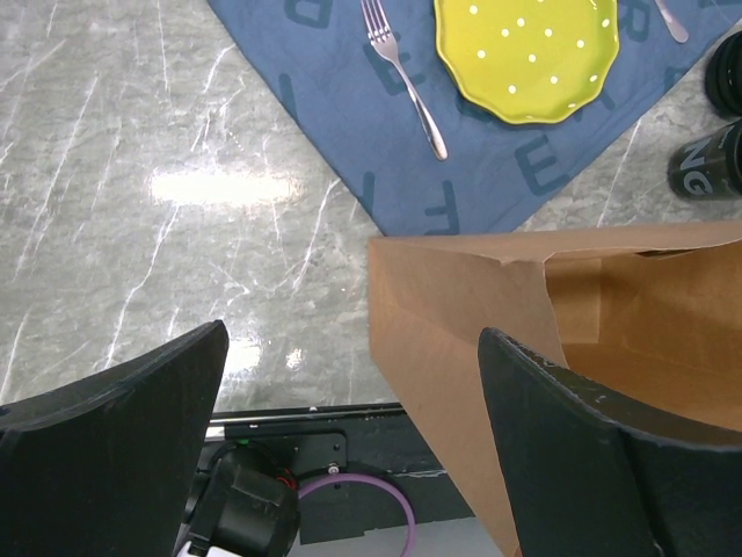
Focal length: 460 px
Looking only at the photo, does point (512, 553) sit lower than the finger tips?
yes

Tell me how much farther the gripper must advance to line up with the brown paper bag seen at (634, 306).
about 18.1 centimeters

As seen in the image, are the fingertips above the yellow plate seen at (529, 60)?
no

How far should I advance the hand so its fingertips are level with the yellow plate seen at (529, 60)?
about 38.6 centimeters

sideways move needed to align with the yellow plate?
16.3 centimeters to the right

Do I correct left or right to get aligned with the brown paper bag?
right

